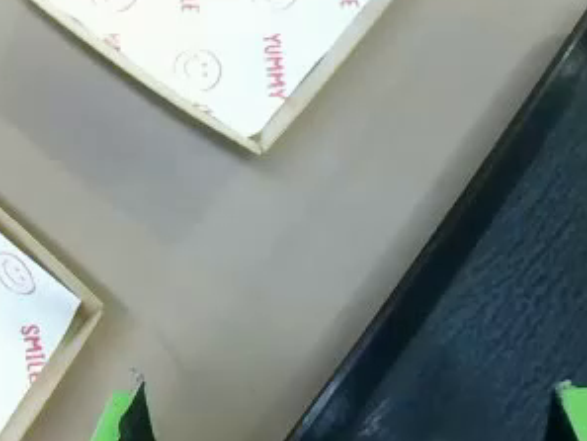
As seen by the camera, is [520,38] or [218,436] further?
[520,38]

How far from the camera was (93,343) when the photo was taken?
0.800 ft

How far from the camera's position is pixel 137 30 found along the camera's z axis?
10.25 inches

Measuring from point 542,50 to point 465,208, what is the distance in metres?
0.09

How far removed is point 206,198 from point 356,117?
0.205 feet

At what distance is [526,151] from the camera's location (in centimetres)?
25.4

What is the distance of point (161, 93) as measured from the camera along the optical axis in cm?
25.0

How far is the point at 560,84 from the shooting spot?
0.825 feet

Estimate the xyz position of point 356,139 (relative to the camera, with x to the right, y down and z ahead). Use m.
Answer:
(0.023, -0.030, 0.260)

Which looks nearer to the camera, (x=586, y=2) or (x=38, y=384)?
(x=38, y=384)

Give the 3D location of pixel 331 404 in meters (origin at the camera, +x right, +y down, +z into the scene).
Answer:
(0.012, 0.059, 0.225)

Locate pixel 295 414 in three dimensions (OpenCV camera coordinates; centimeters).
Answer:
(0.0, 6.8, 24.4)

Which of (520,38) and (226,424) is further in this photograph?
(520,38)

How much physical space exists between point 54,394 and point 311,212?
0.370 feet

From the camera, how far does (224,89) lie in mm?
259

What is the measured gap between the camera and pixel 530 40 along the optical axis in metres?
0.27

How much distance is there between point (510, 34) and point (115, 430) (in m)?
0.22

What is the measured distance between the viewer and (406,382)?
0.24 m

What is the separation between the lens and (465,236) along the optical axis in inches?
9.69

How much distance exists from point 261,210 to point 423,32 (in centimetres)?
9.4

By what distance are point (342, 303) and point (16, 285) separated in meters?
0.12
